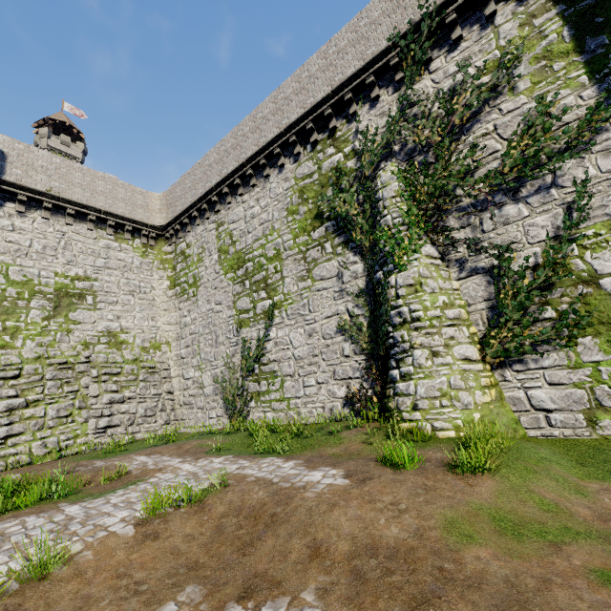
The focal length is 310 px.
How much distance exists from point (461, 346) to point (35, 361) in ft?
57.8

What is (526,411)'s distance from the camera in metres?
8.17

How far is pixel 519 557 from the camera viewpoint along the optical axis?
3861 mm

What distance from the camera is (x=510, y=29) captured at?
936 cm

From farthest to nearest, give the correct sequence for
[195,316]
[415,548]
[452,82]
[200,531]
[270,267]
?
[195,316] > [270,267] > [452,82] > [200,531] > [415,548]

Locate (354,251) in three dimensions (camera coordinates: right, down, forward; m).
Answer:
(1.92, -2.10, 11.91)

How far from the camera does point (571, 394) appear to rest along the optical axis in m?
7.66

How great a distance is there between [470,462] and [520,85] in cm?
1054

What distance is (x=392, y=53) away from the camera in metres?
11.3

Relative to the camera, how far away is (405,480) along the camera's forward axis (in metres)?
5.61

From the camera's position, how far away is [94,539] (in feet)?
16.9

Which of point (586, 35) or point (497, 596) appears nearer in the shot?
point (497, 596)

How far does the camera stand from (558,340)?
26.0 feet

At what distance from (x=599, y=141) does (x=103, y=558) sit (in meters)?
13.8

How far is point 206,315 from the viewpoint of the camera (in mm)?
17406

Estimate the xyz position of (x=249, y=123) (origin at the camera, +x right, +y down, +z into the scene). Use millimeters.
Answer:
(-2922, -9516, 15984)

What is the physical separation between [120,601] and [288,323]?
10.2 metres

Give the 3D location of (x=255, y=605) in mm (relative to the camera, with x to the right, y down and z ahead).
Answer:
(-605, 3622, 3686)

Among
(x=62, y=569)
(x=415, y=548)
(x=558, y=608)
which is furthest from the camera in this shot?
(x=62, y=569)

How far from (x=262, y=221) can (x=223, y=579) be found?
45.1 ft

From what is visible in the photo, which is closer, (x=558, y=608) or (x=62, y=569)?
(x=558, y=608)

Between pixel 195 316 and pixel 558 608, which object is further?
pixel 195 316

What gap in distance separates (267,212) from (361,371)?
8992 mm
